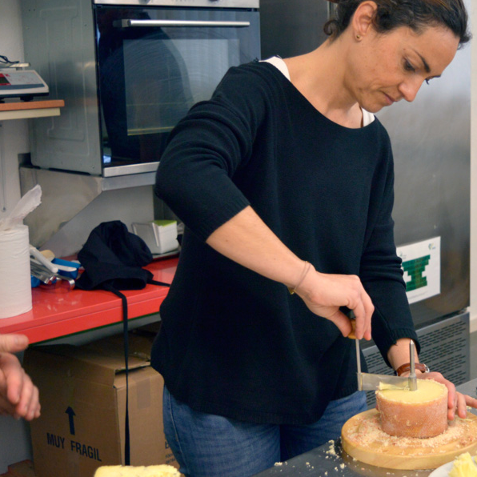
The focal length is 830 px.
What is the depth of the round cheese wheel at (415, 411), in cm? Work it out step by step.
Edges: (376, 407), (447, 407)
Actual size ≈ 11.8 cm
Size in pixels = 447 - 376 = 71 px
Distance from the camera = focal length × actual size / size in pixels = 830 × 11.8 / 71 = 137.9 cm
